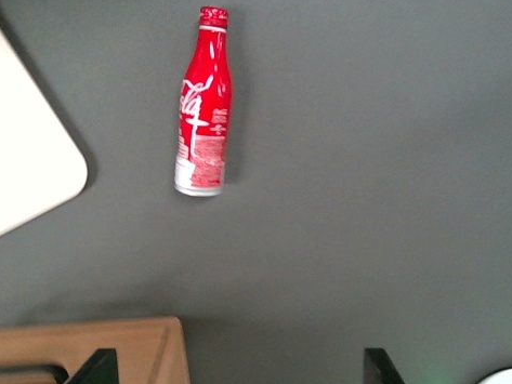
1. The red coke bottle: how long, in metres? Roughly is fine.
0.19 m
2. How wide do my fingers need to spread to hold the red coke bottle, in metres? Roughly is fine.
0.05 m
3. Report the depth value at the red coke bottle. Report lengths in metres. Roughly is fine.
0.41 m
